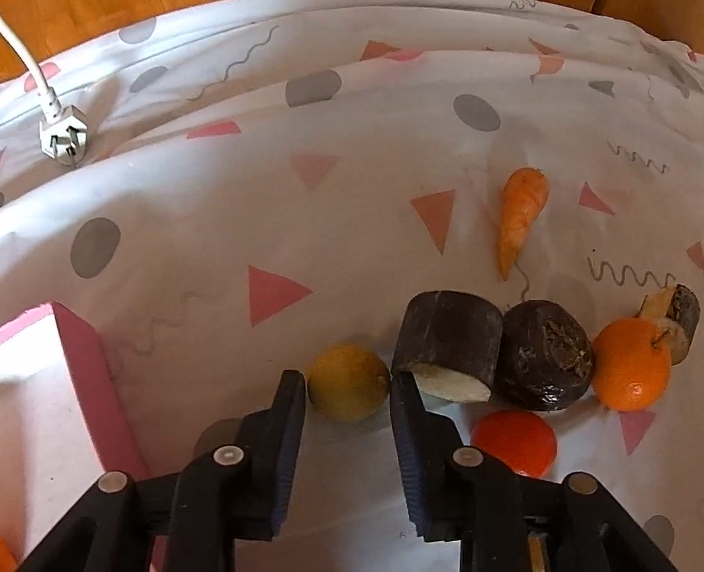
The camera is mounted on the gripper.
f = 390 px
Prompt: How far from the dark root chunk @ (449, 346) is the yellowish lemon @ (348, 380) (millimeters)? No need to be exact. Answer in JSON.
Response: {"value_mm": 34}

Prompt: Tell me the distance between the camera and the tablecloth @ (223, 232). (Unit: millimeters) No need to be exact. Answer in JSON.
Response: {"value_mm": 158}

Prompt: The dark root chunk @ (449, 346) is how far from the camera (millimeters)? No need to be exact. Answer in JSON.
Response: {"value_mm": 112}

